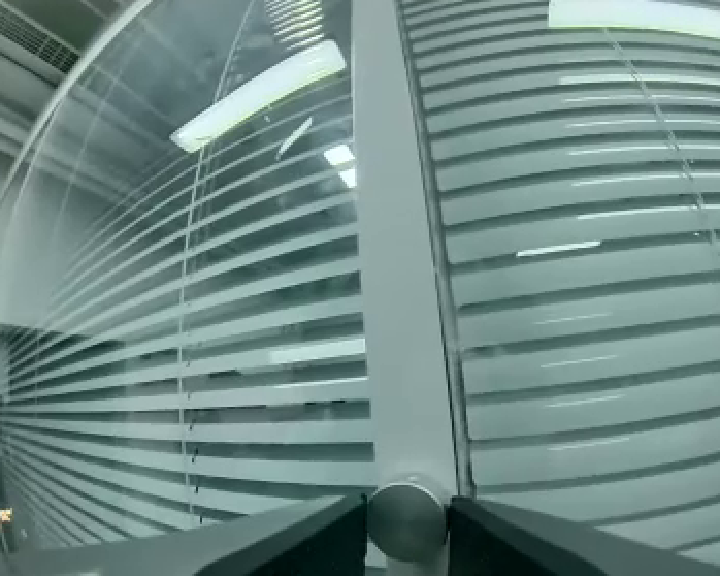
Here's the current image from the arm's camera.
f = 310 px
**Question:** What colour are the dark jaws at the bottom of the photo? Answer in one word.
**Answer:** Black

**Question:** Along the viewing direction, how far away is pixel (x=500, y=510)? In meters, please. Tell me briefly.
**Answer:** About 0.075 m.

**Question:** In terms of depth, which comes first from the camera: pixel (x=533, y=558) or pixel (x=496, y=207)? Tell me briefly.
**Answer:** Closer: pixel (x=533, y=558)

**Question:** How far would I have to move to get from the round metal knob near (x=405, y=519) to pixel (x=533, y=558) in a straight line? In meters, please. Tell me briefly.
**Answer:** Best guess: 0.058 m.

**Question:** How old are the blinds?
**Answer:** The photo doesn't show how old the blinds are, so I can't tell.

**Question:** Which is further into the scene, the spot near (x=397, y=248) or the round metal knob near (x=405, y=519)? Tell me briefly.
**Answer:** The spot near (x=397, y=248), I'd say.

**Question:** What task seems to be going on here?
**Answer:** No clear task is visible; the camera is just facing glass with slatted blinds behind it.

